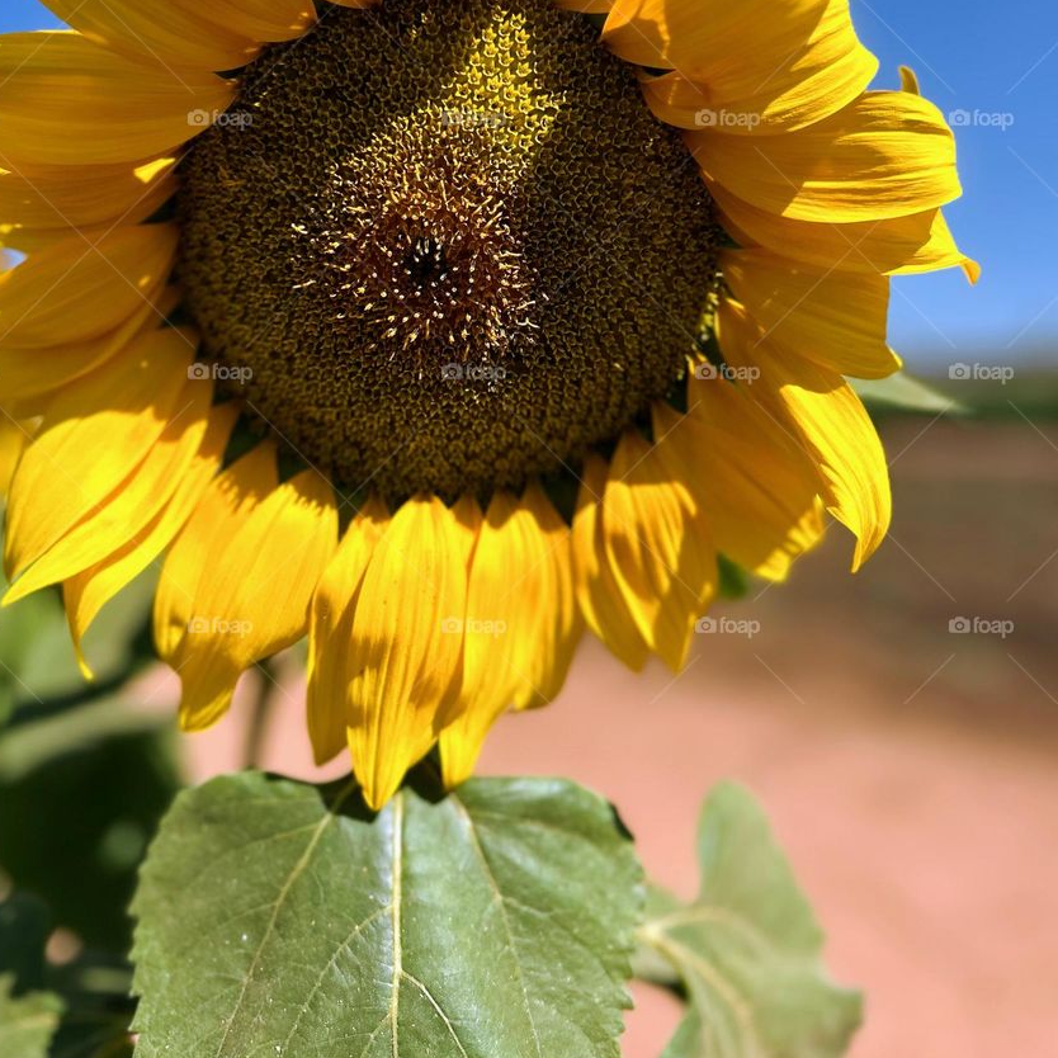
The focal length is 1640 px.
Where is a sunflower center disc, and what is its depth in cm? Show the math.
Pixel: (447, 241)
Endpoints: (183, 227), (714, 261)
Size in pixels = sqrt((714 - 183)^2 + (261 - 227)^2) = 532 px
Actual size: about 11.2 cm
Depth = focal length * actual size / size in pixels = 1640 * 11.2 / 532 = 34.5 cm
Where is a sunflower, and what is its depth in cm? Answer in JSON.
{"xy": [430, 230], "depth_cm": 34.3}
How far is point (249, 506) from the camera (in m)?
0.360
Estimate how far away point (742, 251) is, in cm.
34.3
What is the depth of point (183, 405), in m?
0.365
